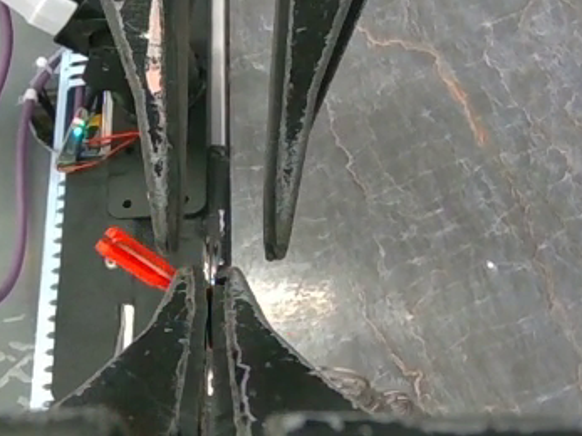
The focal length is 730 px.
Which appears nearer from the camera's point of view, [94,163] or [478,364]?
[478,364]

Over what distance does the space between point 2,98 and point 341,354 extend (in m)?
0.32

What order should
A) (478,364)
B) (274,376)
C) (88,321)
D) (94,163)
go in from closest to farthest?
1. (274,376)
2. (478,364)
3. (88,321)
4. (94,163)

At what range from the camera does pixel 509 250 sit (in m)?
0.45

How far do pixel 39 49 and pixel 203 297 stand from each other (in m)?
0.48

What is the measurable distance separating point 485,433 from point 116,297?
0.45 meters

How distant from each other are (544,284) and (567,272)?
1.5 cm

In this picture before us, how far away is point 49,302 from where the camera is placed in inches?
18.60

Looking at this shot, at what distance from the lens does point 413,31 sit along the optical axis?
50.9 cm

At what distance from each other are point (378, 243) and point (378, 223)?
0.01 m

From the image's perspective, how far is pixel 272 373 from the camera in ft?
0.30

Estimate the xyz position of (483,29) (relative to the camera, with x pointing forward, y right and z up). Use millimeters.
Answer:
(502, 129, 128)

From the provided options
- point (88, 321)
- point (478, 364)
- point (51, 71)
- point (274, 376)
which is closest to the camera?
point (274, 376)

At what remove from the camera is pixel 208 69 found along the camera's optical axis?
0.51 metres

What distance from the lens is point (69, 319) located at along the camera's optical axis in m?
0.47

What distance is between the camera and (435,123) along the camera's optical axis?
485 mm

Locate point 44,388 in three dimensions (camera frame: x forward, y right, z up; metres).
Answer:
(0.455, -0.159, -0.109)

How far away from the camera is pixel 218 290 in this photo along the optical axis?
12.8 centimetres

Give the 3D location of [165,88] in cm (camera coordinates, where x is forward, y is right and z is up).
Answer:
(14.7, -2.6, 2.7)

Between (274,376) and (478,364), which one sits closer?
(274,376)

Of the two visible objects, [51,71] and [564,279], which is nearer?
[564,279]

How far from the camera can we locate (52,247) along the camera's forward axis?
1.587 feet

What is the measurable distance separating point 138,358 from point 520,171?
0.41m
